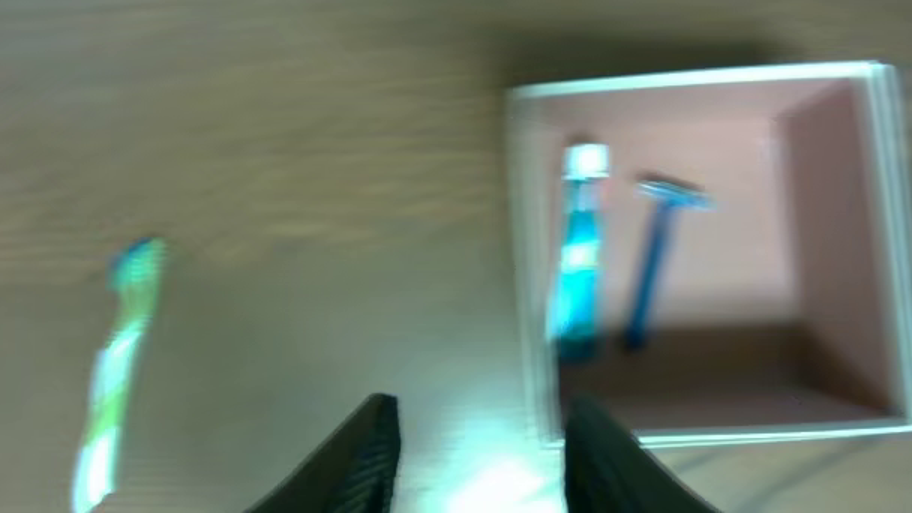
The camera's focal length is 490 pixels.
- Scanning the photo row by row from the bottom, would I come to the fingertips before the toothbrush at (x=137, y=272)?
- yes
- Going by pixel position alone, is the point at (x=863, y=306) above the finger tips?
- yes
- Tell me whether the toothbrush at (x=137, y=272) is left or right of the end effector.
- left
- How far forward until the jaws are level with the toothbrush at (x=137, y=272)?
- 23.9 centimeters
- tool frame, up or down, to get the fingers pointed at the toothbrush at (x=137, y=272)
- down
